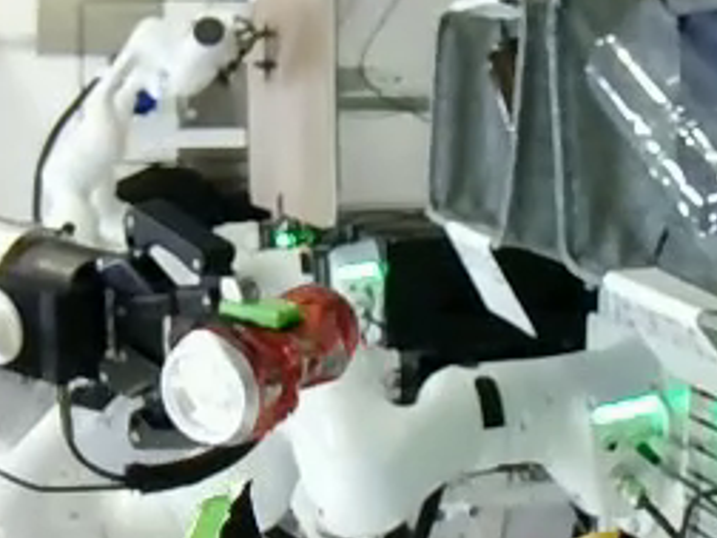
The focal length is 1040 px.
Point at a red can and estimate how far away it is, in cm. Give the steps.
Position in the image: (234, 377)
Endpoints: (246, 325), (284, 417)
Span in pixels = √((284 - 246)² + (417 - 325)²) = 100 px
Physical span ≈ 4.9 cm
Distance from the camera = focal length × physical span / span in pixels = 1040 × 4.9 / 100 = 51.0 cm
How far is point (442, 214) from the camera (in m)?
1.053
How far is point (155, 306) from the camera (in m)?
0.533
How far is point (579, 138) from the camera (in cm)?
79.1
